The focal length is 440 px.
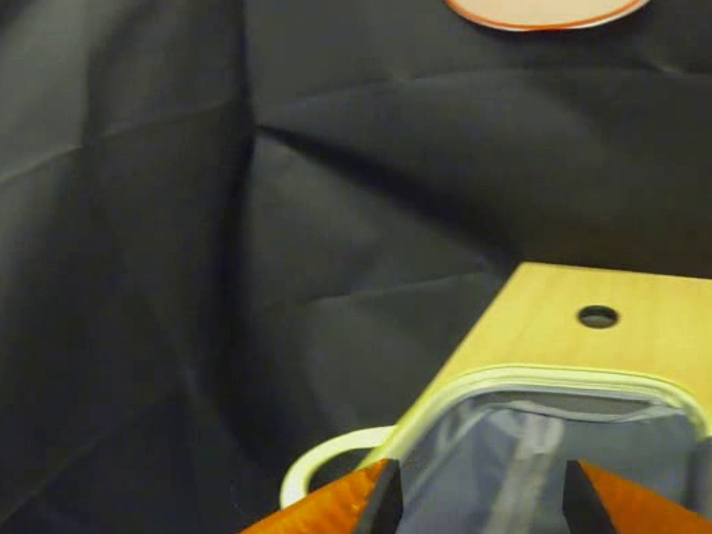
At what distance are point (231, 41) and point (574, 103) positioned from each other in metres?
0.592

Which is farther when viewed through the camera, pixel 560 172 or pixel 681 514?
pixel 560 172

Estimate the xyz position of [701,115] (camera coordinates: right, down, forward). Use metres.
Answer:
(0.387, -0.219, 0.362)

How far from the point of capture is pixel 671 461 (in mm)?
224

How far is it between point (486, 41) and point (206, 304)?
61.9 cm

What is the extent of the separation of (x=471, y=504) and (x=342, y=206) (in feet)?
1.914

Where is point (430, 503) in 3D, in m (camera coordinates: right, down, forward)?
(0.044, 0.199, 0.276)

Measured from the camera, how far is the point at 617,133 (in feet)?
1.468

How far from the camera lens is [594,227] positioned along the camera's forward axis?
55.1 centimetres

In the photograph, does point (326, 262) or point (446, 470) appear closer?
point (446, 470)

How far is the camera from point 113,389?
577mm

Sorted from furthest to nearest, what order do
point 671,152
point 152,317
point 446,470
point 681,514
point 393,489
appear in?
point 152,317, point 671,152, point 446,470, point 393,489, point 681,514

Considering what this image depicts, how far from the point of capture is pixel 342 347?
2.694ft

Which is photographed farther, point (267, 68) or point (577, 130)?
point (267, 68)

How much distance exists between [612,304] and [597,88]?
337mm

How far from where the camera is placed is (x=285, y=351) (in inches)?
32.24

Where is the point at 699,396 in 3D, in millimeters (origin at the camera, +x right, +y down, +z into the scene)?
(342, 152, 321)

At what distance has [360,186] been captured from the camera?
723mm

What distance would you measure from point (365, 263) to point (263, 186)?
242 millimetres

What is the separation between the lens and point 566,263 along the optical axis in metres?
0.636

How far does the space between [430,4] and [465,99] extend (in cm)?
16.9

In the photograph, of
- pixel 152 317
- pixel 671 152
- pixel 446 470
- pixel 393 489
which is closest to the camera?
pixel 393 489

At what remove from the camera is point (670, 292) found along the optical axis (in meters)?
0.505
